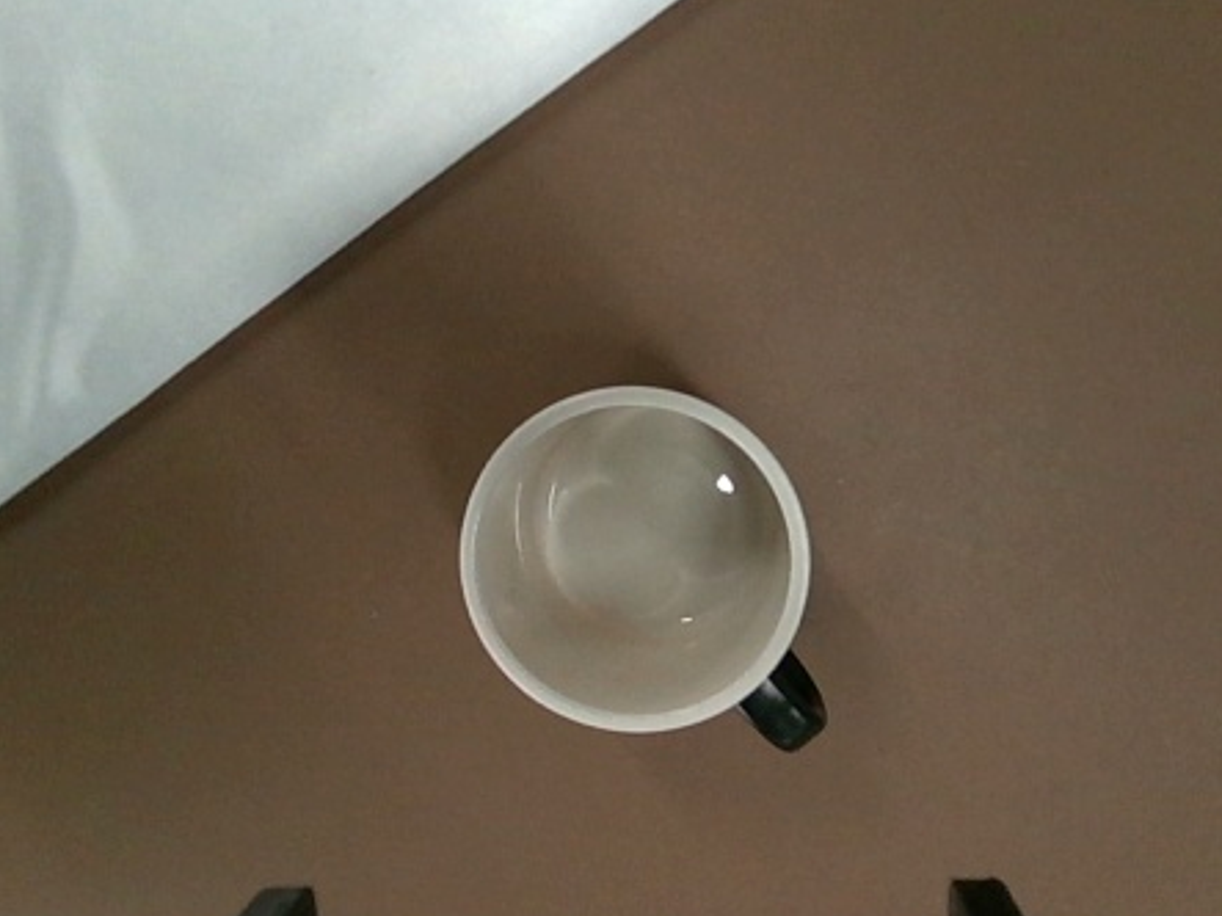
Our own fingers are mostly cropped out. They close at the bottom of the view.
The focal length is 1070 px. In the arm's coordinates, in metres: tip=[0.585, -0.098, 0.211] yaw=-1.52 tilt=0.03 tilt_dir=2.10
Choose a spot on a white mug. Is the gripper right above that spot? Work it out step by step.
White mug: pixel (633, 561)
Going straight down, the gripper lands at: (688, 602)
Gap right in the image ≈ -0.019 m
Gap up in the image ≈ 0.015 m
Image right, in the arm's axes = (cos(yaw), sin(yaw)) = (cos(-1.52), sin(-1.52)) = (0.051, -0.999)
Image up, in the arm's axes = (-sin(yaw), cos(yaw)) = (0.999, 0.051)
Move = gap right * image right + gap up * image up = -0.019 * (0.051, -0.999) + 0.015 * (0.999, 0.051) = (0.014, 0.020) m
New position = tip + move = (0.585, -0.098) + (0.014, 0.020) = (0.599, -0.078) m
Length of the move = sqrt(0.014^2 + 0.020^2) = 0.024 m
Lined up (within 0.02 m)? 0.024 >= 0.02, so no
